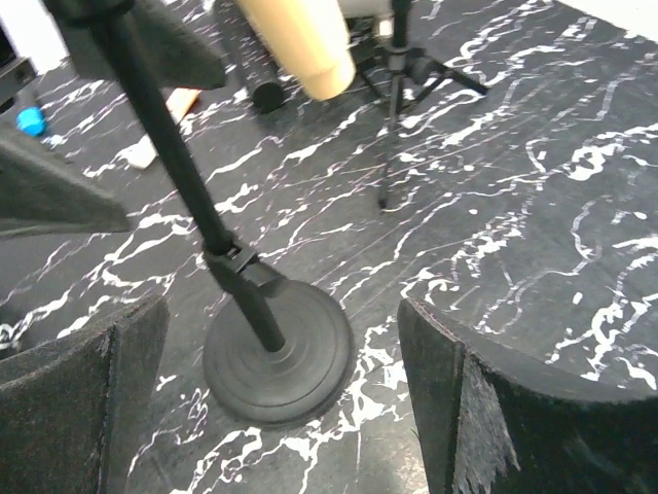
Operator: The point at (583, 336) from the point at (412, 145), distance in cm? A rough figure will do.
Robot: 22
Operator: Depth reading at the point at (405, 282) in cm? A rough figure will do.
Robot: 35
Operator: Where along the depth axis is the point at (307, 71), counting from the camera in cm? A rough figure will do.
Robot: 20
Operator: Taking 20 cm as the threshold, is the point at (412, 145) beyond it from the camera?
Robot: Yes.
